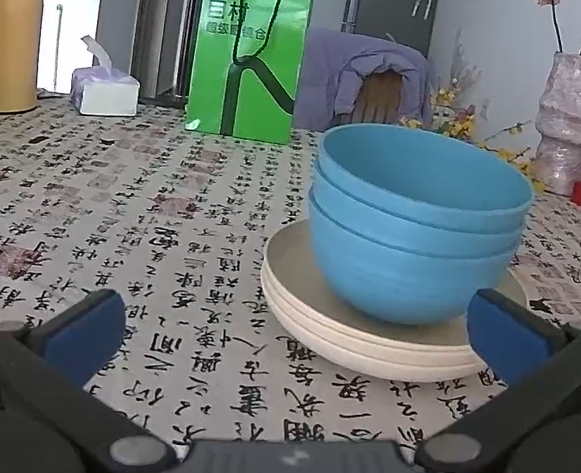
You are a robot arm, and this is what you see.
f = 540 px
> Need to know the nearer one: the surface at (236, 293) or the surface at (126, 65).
the surface at (236, 293)
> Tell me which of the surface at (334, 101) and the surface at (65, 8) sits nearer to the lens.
the surface at (334, 101)
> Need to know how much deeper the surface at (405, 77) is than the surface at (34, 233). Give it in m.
about 1.03 m
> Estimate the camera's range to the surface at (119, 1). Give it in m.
about 3.20 m
